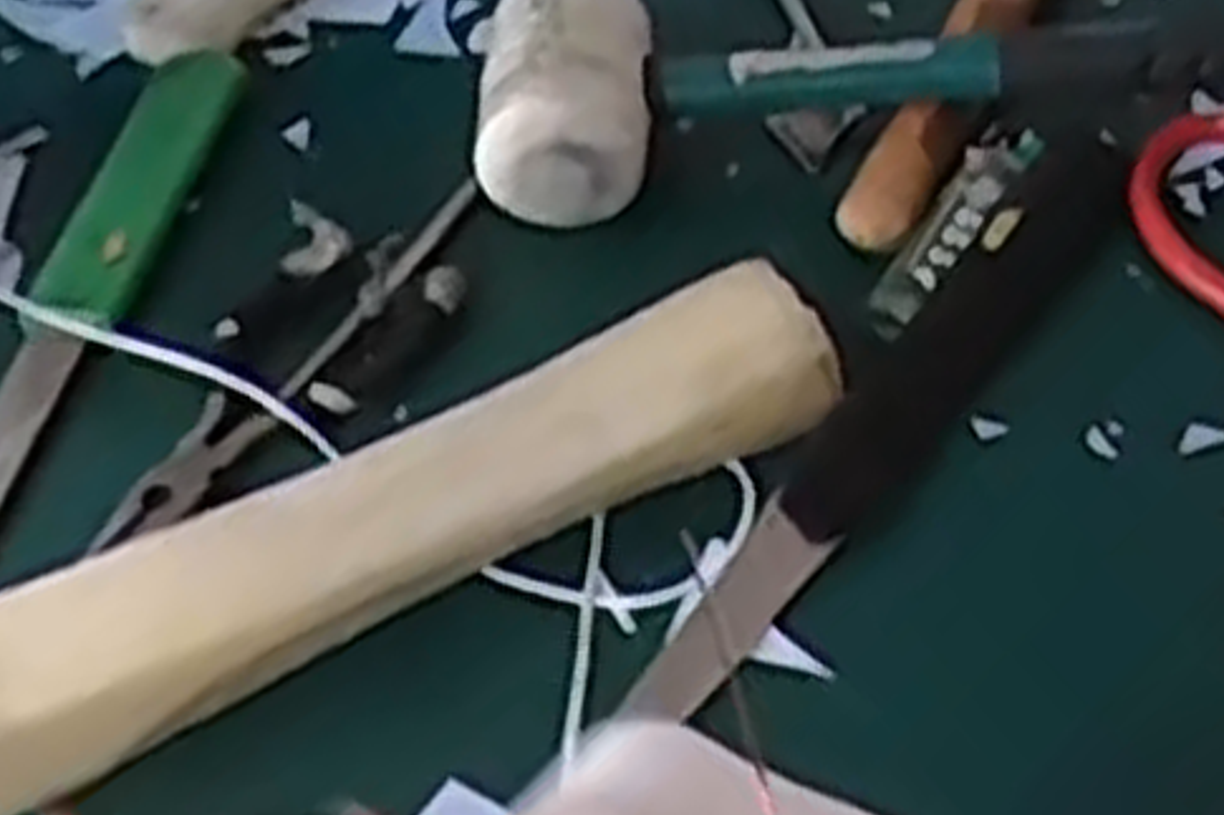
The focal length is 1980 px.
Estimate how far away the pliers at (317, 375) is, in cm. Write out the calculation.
Opposite edges: (87, 554), (468, 182)
Actual span across the view ≈ 13.9 cm
Apparent span = √((468 − 87)² + (554 − 182)²) = 532 px
Distance from the camera = focal length × actual span / apparent span = 1980 × 13.9 / 532 = 51.7 cm
